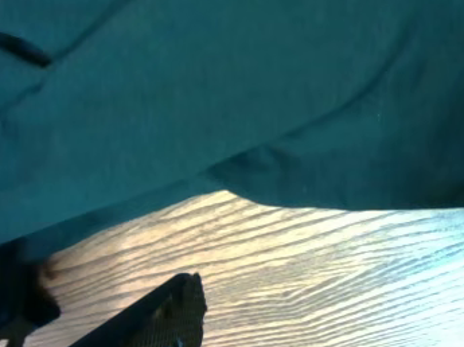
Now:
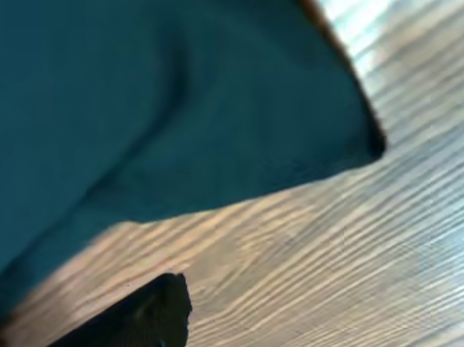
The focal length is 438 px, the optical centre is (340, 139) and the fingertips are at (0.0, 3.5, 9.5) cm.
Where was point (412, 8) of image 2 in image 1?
out of view
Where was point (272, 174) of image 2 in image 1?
[426, 190]
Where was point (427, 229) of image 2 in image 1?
out of view
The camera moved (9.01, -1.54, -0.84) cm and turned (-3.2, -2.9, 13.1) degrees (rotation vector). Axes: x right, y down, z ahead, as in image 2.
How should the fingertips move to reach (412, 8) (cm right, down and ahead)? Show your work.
Same point in image 1: out of view, so can't triangulate
Depth by eye ≈ 17.2 cm
Right of the camera = (x − centre x) × depth / focal length = (412 − 340) × 17.2 / 438 = 2.8 cm
Down from the camera = (y − centre y) × depth / focal length = (8 − 139) × 17.2 / 438 = -5.1 cm
From the fingertips = (right, down, depth) − fingertips = (2.8, -5.1, 17.2) − (0.0, 3.5, 9.5) = (2.8, -8.6, 7.7) cm
Would the fingertips close on that exact spot? no
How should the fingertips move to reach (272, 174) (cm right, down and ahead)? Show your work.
Same point in image 1: (426, 190)
Lens distortion: small
Without the rotation = (426, 190) rotated by (3.2, 2.9, -13.1) degrees = (455, 143)
Shift in x = 455 − 272 = 183 px
Pixels from centre = 455 − 340 = 115 px
Depth = (focal length × move right − pixels from centre × move ahead) / shift = (438 × 9.01 − 115 × (-0.84)) / 183 = (3946.38 − (-96.6)) / 183 = 4042.98 / 183 = 22.1 cm
Right of the camera = (x − centre x) × depth / focal length = (272 − 340) × 22.1 / 438 = -3.4 cm
Down from the camera = (y − centre y) × depth / focal length = (174 − 139) × 22.1 / 438 = 1.8 cm
From the fingertips = (right, down, depth) − fingertips = (-3.4, 1.8, 22.1) − (0.0, 3.5, 9.5) = (-3.4, -1.7, 12.6) cm
Would the fingertips close on that exact spot? no
